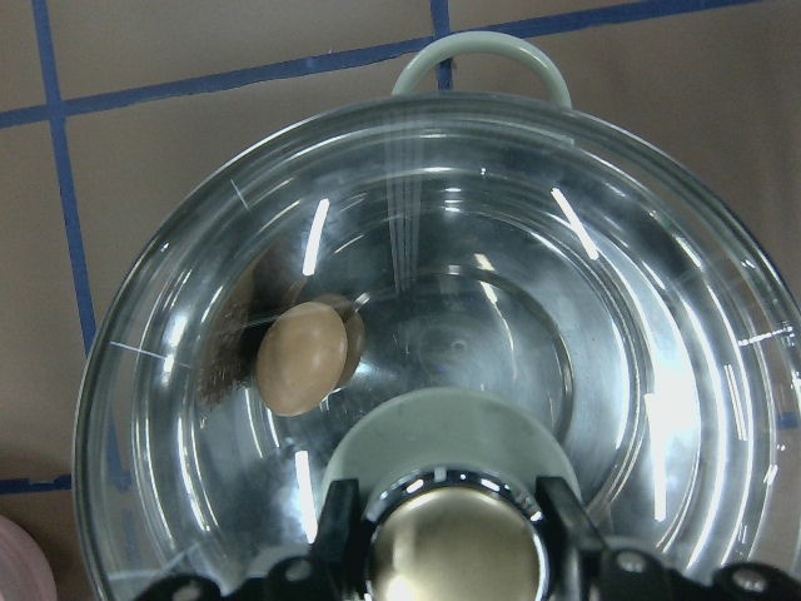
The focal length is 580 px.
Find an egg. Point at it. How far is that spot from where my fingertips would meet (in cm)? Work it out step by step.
Where the fingertips would meet: pixel (445, 510), depth: about 16.0 cm
Egg: pixel (302, 356), depth: about 28.0 cm
Ahead = object depth - fingertip depth = 28.0 - 16.0 = 12.0 cm
Right of the fingertips: about -6.0 cm
Down from the fingertips: about -3.1 cm
Distance = sqrt(ahead^2 + right^2 + down^2) = sqrt(12.0^2 + (-6.0)^2 + (-3.1)^2) = 13.8 cm
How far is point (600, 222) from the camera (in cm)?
21.8
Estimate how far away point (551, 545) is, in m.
0.139
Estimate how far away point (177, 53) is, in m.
0.351
